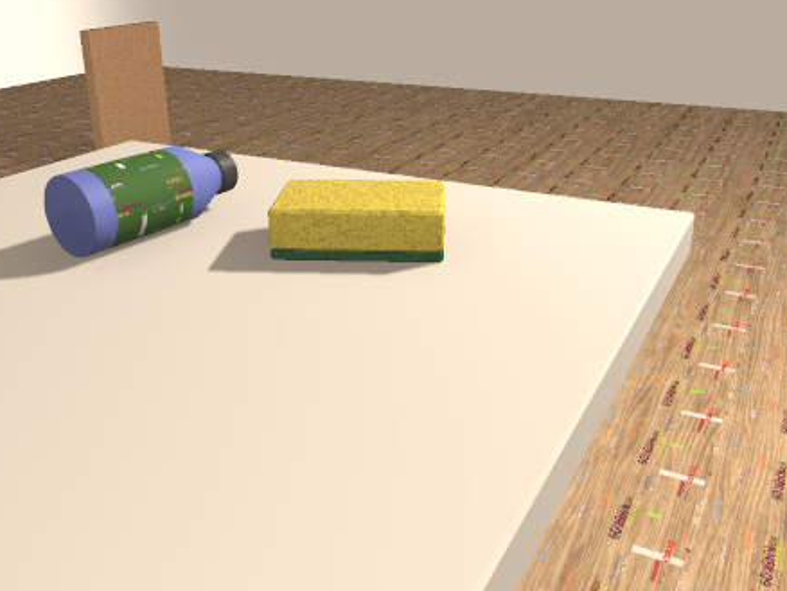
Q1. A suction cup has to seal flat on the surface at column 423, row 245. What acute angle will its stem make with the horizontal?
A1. ~3 deg.

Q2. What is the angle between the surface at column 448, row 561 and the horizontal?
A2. ~0 deg.

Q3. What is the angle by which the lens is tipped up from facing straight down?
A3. ~66 deg.

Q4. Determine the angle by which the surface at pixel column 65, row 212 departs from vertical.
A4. ~0 deg.

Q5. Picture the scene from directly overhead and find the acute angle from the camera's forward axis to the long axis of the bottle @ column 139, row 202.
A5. ~36 deg.

